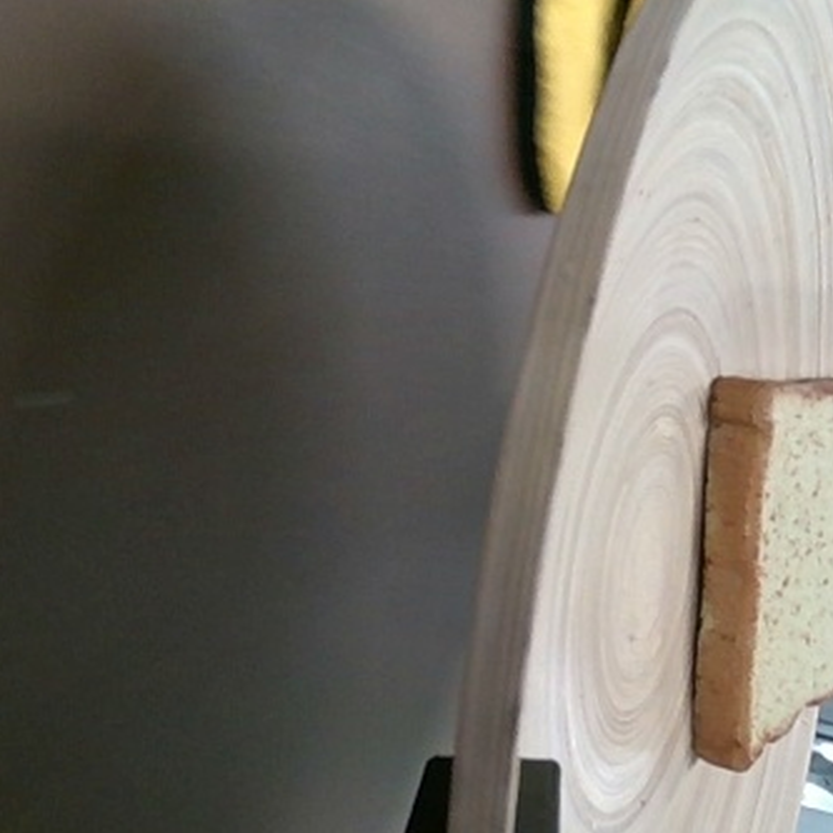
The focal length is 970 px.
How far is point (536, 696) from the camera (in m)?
0.151
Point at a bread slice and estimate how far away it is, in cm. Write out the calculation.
Position in the image: (819, 461)
Opposite edges: (804, 707), (821, 380)
Span in the image = sqrt((821 - 804)**2 + (707 - 380)**2) = 327 px
True span ~ 8.9 cm
Distance from the camera = focal length * true span / span in the image = 970 * 8.9 / 327 = 26.4 cm
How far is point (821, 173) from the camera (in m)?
0.246
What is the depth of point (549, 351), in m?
0.109
